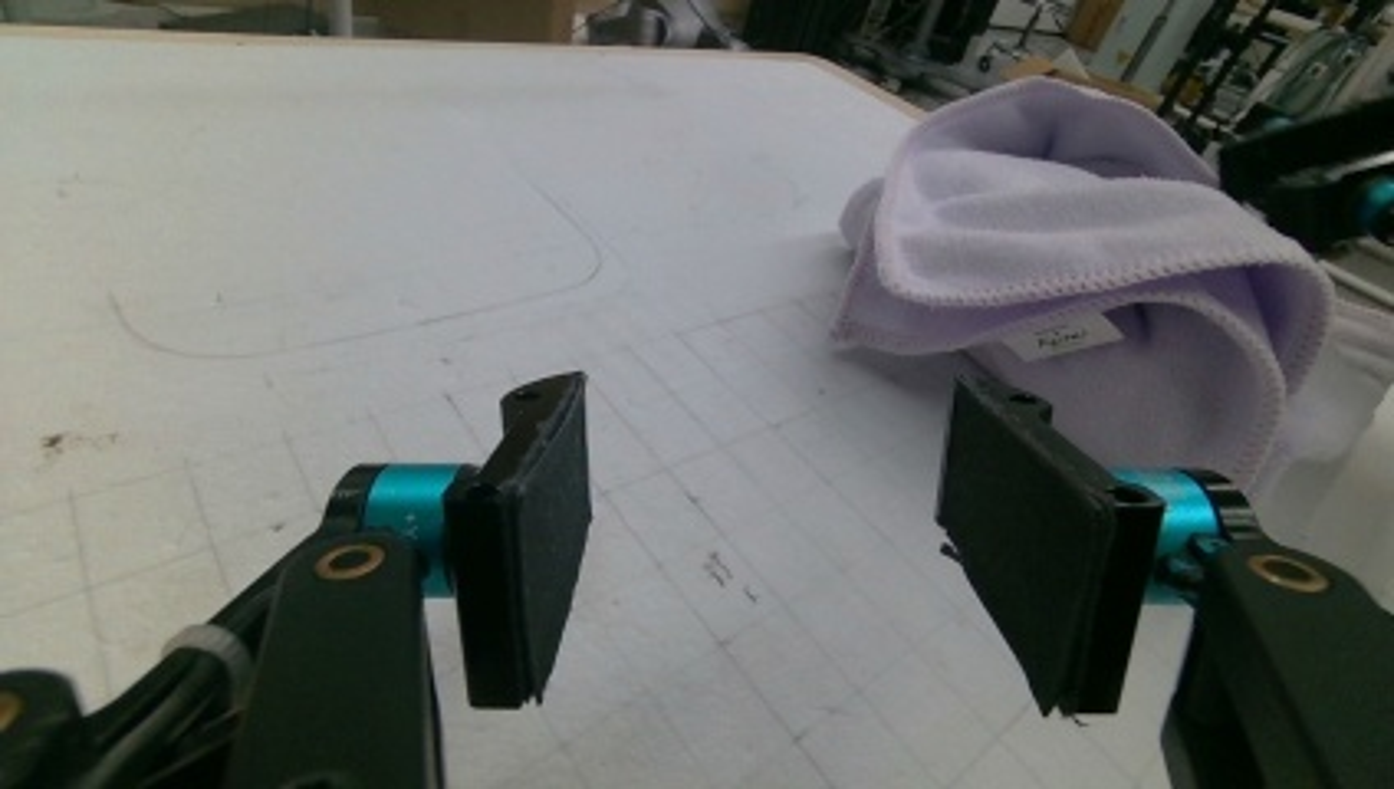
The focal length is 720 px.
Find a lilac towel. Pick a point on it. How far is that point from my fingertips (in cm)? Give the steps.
Where the fingertips would meet: at (758, 441), depth ≈ 11.4 cm
Lilac towel: at (1047, 218), depth ≈ 22.4 cm
Ahead = object depth - fingertip depth = 22.4 - 11.4 = 11.0 cm
Right of the fingertips ≈ 10.1 cm
Down from the fingertips ≈ -6.3 cm
Total distance = √(ahead² + right² + down²) = √(11.0² + 10.1² + (-6.3)²) = 16.2 cm
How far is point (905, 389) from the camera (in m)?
0.24
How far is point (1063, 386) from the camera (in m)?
0.24
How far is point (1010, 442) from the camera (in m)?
0.09
